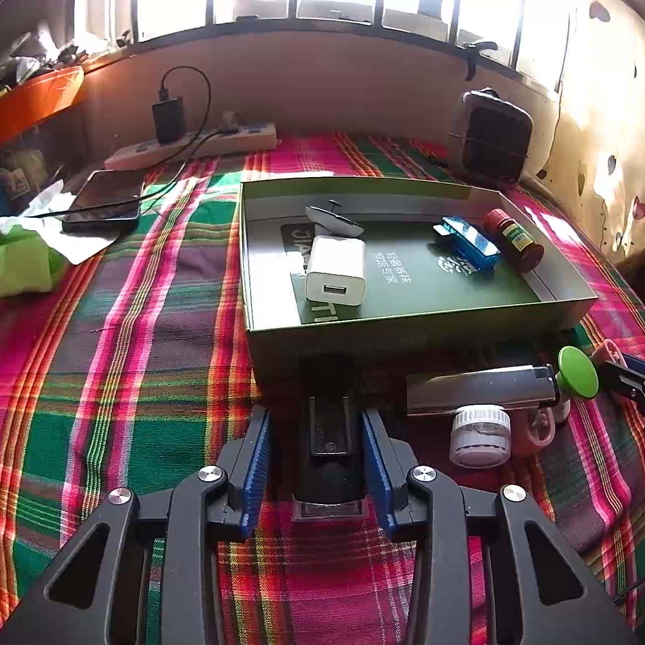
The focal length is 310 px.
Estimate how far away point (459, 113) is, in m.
0.29
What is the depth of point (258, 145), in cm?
35.4
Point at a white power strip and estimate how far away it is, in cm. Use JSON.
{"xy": [252, 137], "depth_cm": 34.4}
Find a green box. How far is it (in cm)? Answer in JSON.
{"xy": [428, 301], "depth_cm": 18.1}
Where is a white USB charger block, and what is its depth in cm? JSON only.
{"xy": [337, 260], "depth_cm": 16.6}
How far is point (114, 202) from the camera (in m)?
0.23
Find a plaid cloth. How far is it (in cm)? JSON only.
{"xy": [95, 386], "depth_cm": 13.4}
